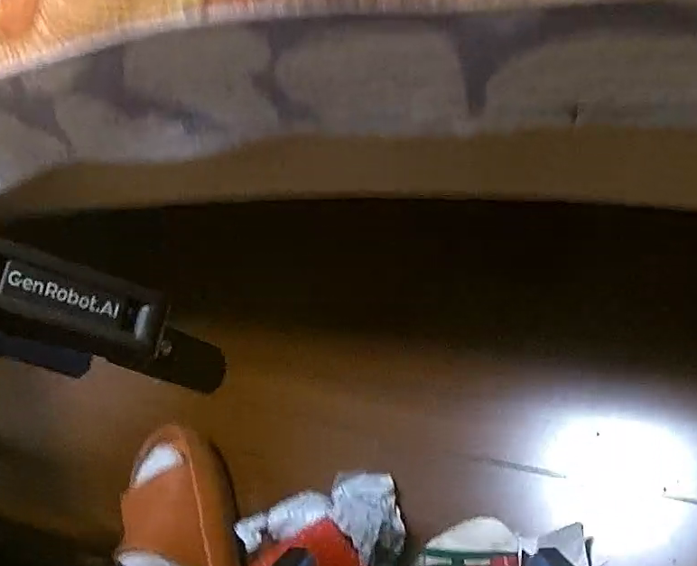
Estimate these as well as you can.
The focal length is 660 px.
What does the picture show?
A black gripper part reaches over a brown floor near an orange slipper and some crumpled items, beside a low piece of furniture covered in patterned fabric.
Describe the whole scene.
The view looks down at a shiny brown floor, with a bright patch of light reflecting on the right. Patterned fabric hangs across the top, with a dark area below it. Footwear and some crumpled whitish and red material lie along the bottom, and a black device part enters from the left.
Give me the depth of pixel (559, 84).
About 27.4 cm from the camera.
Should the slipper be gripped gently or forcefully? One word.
Gently
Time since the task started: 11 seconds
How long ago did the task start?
The task started 11 seconds ago.
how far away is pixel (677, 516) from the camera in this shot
Somewhere near 41.2 cm.
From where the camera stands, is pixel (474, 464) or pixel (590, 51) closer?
That would be pixel (590, 51).
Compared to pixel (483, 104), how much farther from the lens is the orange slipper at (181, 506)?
Just about 25.3 cm.
